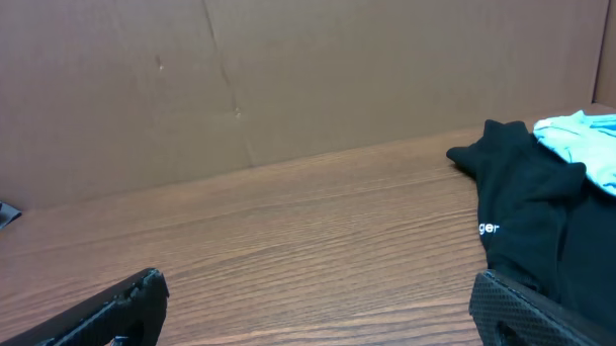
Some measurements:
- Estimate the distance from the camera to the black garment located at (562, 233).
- 31.5 cm
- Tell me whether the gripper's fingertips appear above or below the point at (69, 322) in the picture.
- above
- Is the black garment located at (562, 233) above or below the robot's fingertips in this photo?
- above
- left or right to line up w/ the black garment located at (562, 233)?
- right
